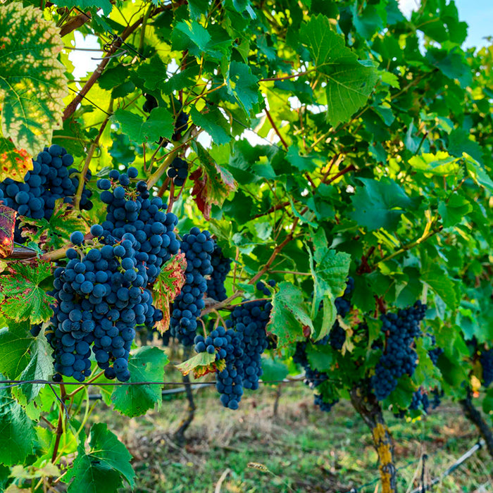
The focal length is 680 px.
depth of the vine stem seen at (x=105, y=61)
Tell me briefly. The vine stem seen at (x=105, y=61) is at a depth of 793 mm.
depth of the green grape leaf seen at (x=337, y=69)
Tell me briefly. The green grape leaf seen at (x=337, y=69) is at a depth of 899 mm.
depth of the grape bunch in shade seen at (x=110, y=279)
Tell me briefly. The grape bunch in shade seen at (x=110, y=279) is at a depth of 676 mm.
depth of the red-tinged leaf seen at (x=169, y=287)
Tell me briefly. The red-tinged leaf seen at (x=169, y=287) is at a depth of 766 mm.
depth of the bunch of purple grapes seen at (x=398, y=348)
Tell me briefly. The bunch of purple grapes seen at (x=398, y=348) is at a depth of 1259 mm.
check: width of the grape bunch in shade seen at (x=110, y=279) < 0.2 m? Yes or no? Yes.
